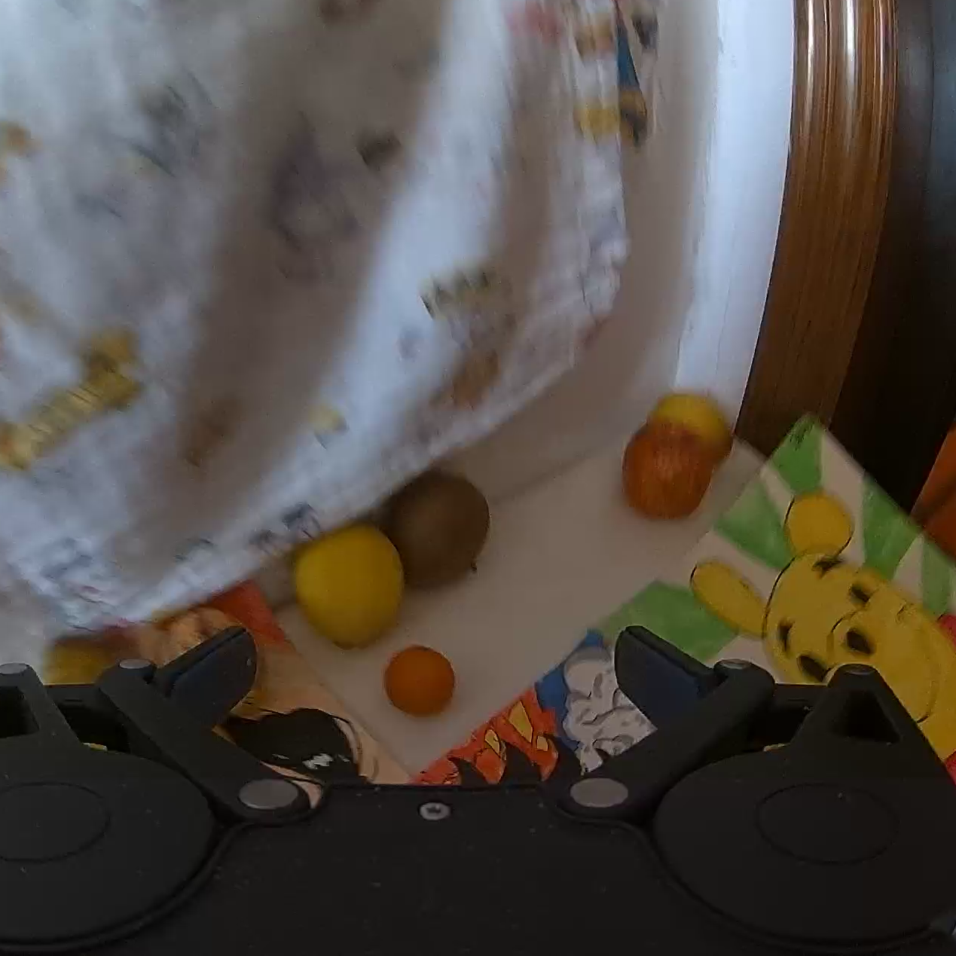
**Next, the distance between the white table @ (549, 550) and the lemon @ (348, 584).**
The distance is about 0.135 metres.

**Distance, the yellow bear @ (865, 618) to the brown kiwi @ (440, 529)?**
That's roughly 0.281 metres.

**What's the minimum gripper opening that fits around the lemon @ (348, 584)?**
Somewhere near 0.055 metres.

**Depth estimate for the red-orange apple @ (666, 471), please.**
Maybe 0.337 metres.

